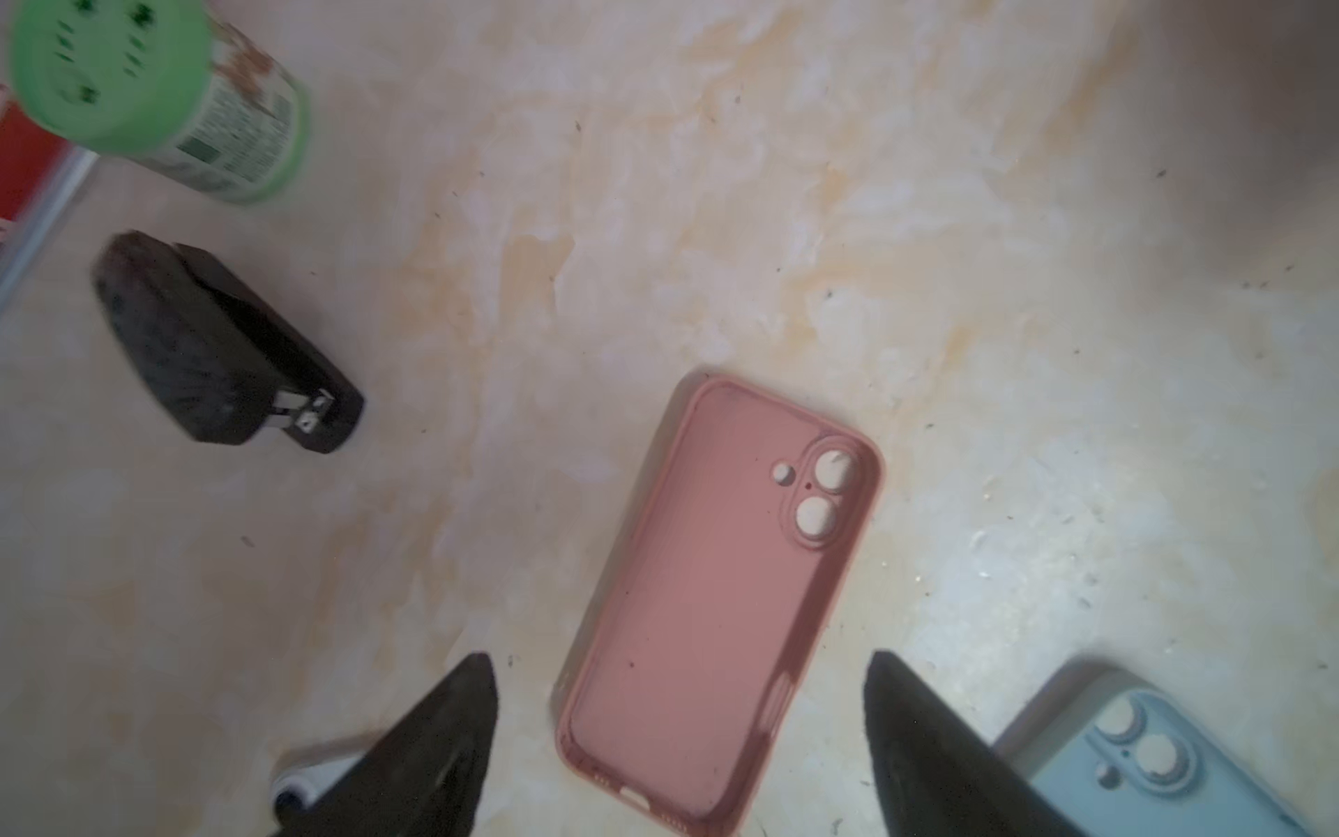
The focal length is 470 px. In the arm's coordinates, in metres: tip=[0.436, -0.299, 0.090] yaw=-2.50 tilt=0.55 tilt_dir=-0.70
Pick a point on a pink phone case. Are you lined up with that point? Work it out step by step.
Pink phone case: at (722, 594)
Going straight down, the gripper lands at: (705, 572)
Gap right in the image ≈ 0.007 m
Gap up in the image ≈ -0.008 m
Image right, in the arm's axes = (cos(yaw), sin(yaw)) = (cos(-2.50), sin(-2.50)) = (-0.801, -0.598)
Image up, in the arm's axes = (-sin(yaw), cos(yaw)) = (0.598, -0.801)
Move = gap right · image right + gap up · image up = 0.007 · (-0.801, -0.598) + (-0.008) · (0.598, -0.801) = (-0.010, 0.002) m
Target = tip + move = (0.436, -0.299) + (-0.010, 0.002) = (0.426, -0.297) m
Length of the move = √((-0.010)² + 0.002²) = 0.010 m
Lined up (within 0.02 m)? 0.010 < 0.02, so yes
